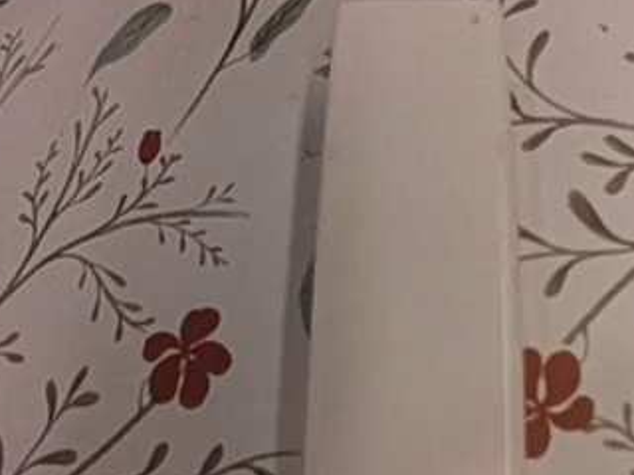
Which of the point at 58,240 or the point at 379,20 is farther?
the point at 58,240

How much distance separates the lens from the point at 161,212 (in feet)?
0.443

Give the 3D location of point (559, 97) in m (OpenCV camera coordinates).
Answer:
(0.048, -0.028, 0.126)

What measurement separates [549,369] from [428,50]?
0.056 meters

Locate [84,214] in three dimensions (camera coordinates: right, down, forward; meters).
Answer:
(-0.050, -0.005, 0.139)

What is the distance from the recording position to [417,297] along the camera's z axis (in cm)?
8.9

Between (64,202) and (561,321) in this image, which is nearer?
(561,321)

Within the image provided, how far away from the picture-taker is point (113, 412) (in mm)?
120

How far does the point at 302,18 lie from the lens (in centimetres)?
14.8

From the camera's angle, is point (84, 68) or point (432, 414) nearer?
point (432, 414)

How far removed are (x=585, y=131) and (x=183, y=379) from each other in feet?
0.292

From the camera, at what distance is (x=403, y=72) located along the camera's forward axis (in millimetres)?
104

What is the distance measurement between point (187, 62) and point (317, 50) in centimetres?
3.1

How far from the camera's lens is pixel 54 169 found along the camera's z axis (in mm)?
146

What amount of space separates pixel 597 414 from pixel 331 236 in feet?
0.173

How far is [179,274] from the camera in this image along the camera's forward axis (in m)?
0.128

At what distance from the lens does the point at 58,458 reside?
11.9cm

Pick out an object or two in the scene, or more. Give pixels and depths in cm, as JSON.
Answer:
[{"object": "remote", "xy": [413, 313], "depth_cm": 8.8}]
